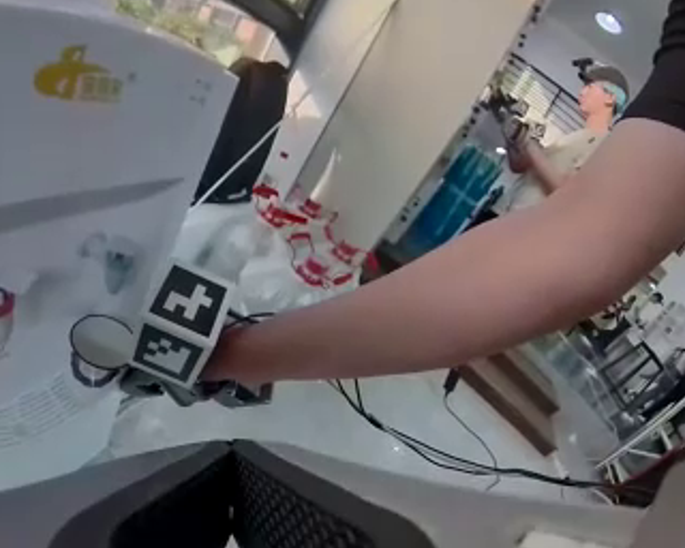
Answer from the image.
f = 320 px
Distance between the surface at (431,174) and the surface at (193,330) please

About 1183 mm, straight-line.

What distance is the surface at (444,223) from the camera at?

The surface at (444,223) sits about 3135 mm away.

Looking at this photo, would you say the surface at (133,131) is nearer to the camera than the surface at (240,272)?

yep

Report the depth value at the surface at (474,403).

Depth: 1961 mm.

Pick the nearer of the surface at (431,174) and the surface at (242,217).

The surface at (242,217) is in front.

What distance is the surface at (193,330) from the camera at?

Roughly 218 mm.

Determine the distance from the surface at (240,272) to the surface at (474,403).

I'd say 1736 mm.

